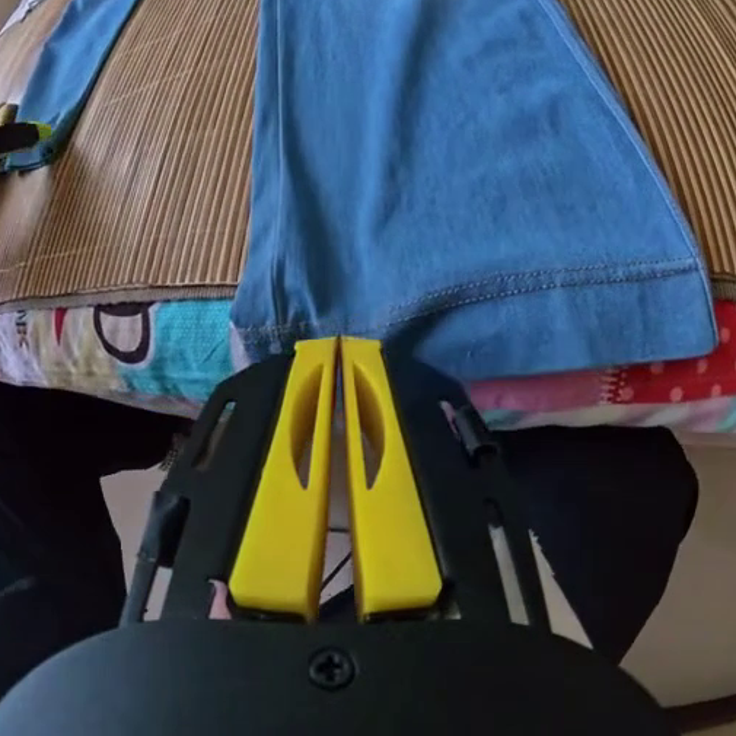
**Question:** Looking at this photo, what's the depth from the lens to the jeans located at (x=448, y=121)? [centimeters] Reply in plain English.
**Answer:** The distance from the camera to the jeans located at (x=448, y=121) is 20.6 cm.

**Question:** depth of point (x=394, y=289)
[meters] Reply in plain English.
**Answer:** Point (x=394, y=289) lies at roughly 0.190 m from the camera.

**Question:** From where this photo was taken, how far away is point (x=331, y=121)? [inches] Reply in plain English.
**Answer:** Looking through the camera, point (x=331, y=121) is about 9.0 in away.

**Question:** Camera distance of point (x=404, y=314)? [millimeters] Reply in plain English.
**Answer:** Measured from the camera, point (x=404, y=314) is 184 mm away.

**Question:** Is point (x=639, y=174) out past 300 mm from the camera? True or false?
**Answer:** False.

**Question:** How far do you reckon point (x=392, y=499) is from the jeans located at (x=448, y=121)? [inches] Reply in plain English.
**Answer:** The distance from point (x=392, y=499) to the jeans located at (x=448, y=121) is 8.4 in.

